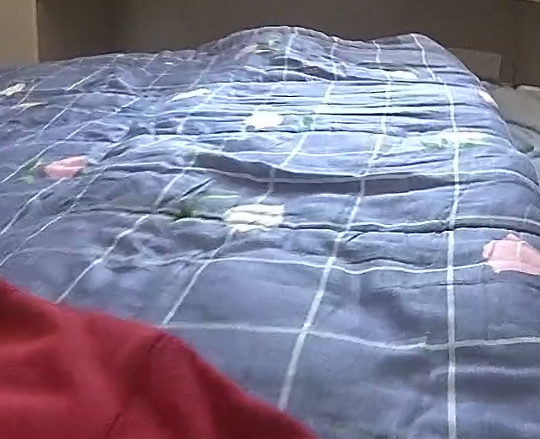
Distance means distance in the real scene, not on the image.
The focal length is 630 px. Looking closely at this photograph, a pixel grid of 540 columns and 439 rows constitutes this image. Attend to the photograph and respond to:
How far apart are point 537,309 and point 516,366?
0.141 ft

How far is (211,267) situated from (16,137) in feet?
1.468

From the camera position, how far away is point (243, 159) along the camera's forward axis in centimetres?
49.4

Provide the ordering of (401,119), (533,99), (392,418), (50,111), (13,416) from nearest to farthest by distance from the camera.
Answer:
(13,416), (392,418), (401,119), (50,111), (533,99)

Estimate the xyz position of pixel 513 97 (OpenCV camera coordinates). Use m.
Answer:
(0.377, -0.205, 0.940)

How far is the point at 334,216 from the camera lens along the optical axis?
16.48 inches

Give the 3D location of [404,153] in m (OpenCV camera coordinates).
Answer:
(0.111, -0.056, 0.517)

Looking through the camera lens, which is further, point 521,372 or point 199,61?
point 199,61

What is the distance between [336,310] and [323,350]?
0.125 ft

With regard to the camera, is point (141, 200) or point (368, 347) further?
point (141, 200)

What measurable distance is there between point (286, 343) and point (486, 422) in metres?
0.097

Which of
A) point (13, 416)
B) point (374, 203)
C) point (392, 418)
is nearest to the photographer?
point (13, 416)

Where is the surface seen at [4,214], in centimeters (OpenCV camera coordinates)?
(-21.7, -1.1, 48.2)

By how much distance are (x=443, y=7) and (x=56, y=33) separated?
3.809ft

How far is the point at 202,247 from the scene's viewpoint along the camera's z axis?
0.385 metres

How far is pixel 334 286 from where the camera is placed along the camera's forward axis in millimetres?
330

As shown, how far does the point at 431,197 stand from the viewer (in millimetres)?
423

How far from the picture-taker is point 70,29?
1.800 metres

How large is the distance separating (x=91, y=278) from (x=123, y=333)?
0.424 ft

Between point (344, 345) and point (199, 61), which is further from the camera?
point (199, 61)

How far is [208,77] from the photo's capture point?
875 millimetres

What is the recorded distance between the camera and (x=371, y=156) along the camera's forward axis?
1.703 feet

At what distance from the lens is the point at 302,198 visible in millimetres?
449
